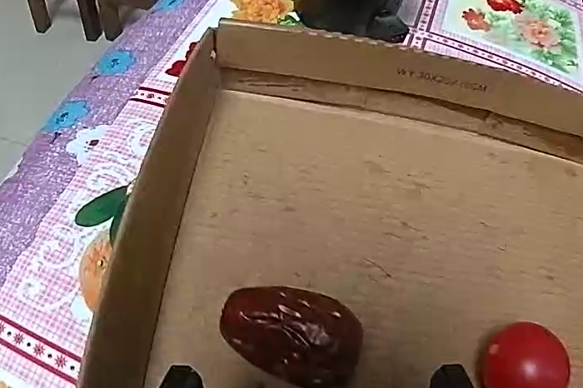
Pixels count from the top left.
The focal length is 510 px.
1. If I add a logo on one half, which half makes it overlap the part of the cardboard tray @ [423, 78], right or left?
right
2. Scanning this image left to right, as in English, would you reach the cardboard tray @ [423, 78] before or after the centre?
after
